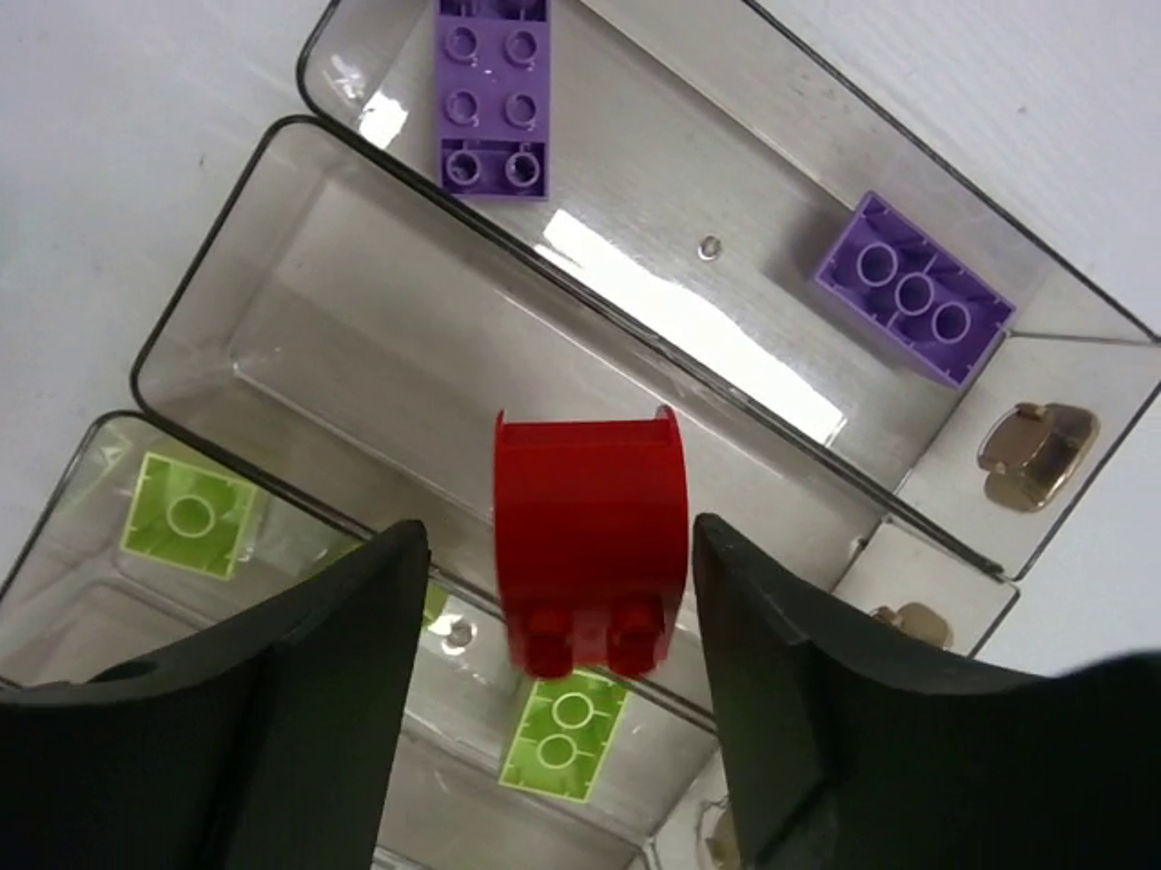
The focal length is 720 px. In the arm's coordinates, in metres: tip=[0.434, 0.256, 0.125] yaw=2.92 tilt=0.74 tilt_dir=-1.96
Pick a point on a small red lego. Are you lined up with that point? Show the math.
Small red lego: at (590, 493)
Going straight down, the gripper lands at: (559, 532)
Offset right in the picture ~ 0.006 m
Offset up in the picture ~ 0.009 m
Picture right, in the arm's axes = (cos(yaw), sin(yaw)) = (cos(2.92), sin(2.92)) = (-0.976, 0.220)
Picture up, in the arm's axes = (-sin(yaw), cos(yaw)) = (-0.220, -0.976)
Move = offset right * picture right + offset up * picture up = 0.006 * (-0.976, 0.220) + 0.009 * (-0.220, -0.976) = (-0.008, -0.007) m
New position = tip + move = (0.434, 0.256) + (-0.008, -0.007) = (0.426, 0.249) m
Distance to move = sqrt((-0.008)**2 + (-0.007)**2) = 0.011 m
Lined up (within 0.02 m)? 0.011 < 0.02, so yes
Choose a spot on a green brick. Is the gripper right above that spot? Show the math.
Green brick: at (570, 715)
Going straight down, the gripper lands at: (559, 532)
Offset right in the picture ~ 0.011 m
Offset up in the picture ~ -0.084 m
Picture right, in the arm's axes = (cos(yaw), sin(yaw)) = (cos(2.92), sin(2.92)) = (-0.976, 0.220)
Picture up, in the arm's axes = (-sin(yaw), cos(yaw)) = (-0.220, -0.976)
Move = offset right * picture right + offset up * picture up = 0.011 * (-0.976, 0.220) + (-0.084) * (-0.220, -0.976) = (0.008, 0.084) m
New position = tip + move = (0.434, 0.256) + (0.008, 0.084) = (0.442, 0.340) m
Distance to move = sqrt(0.008**2 + 0.084**2) = 0.084 m
Lined up (within 0.02 m)? 0.084 >= 0.02, so no
